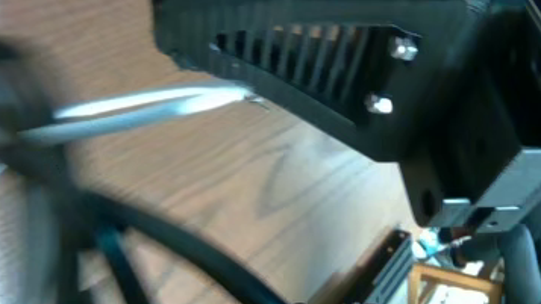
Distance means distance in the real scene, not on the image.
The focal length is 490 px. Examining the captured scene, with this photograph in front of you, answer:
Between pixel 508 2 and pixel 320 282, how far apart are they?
0.426 m

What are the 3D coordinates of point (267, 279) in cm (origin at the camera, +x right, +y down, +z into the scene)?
(-0.1, 11.1, 43.3)

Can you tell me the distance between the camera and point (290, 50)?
133 mm

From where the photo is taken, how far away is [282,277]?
1.473ft

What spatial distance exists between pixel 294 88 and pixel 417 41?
0.037 m

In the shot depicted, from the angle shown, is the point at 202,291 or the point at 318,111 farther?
the point at 202,291

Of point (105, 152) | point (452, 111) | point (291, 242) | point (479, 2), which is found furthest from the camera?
point (291, 242)

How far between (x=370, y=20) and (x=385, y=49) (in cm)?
1.2

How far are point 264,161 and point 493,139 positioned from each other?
0.950 feet

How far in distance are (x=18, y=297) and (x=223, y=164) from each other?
0.502 feet

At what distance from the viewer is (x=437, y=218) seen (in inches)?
5.43

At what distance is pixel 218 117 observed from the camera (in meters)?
0.360

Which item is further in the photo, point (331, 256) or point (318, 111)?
point (331, 256)

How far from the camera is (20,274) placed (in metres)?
0.272

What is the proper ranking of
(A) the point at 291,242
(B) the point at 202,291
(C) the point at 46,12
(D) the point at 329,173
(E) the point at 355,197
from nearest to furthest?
(C) the point at 46,12 < (B) the point at 202,291 < (A) the point at 291,242 < (D) the point at 329,173 < (E) the point at 355,197

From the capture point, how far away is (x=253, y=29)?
0.416 feet

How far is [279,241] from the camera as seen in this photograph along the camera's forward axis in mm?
439

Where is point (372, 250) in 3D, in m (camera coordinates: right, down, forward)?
(0.123, 0.119, 0.582)

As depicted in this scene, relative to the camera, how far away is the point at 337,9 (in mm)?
118

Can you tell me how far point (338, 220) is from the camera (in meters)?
0.510

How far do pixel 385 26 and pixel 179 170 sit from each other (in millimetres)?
239

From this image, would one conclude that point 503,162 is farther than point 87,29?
No

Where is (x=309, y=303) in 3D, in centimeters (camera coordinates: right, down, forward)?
(4.1, 15.3, 49.3)
